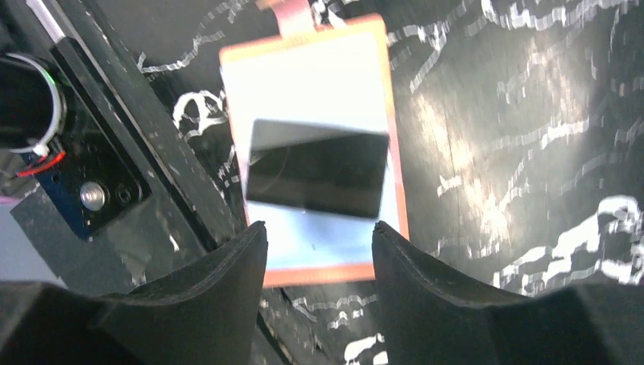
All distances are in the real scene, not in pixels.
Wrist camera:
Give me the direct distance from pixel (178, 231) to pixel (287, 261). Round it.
I'd say 9 cm.
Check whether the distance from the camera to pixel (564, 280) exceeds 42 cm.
No
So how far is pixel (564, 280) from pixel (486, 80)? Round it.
It comes to 13 cm.
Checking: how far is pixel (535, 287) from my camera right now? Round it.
Roughly 21 cm from the viewpoint.
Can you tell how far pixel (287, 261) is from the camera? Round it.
The camera is 22 cm from pixel (287, 261).
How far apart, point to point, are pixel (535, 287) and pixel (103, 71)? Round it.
approx 33 cm
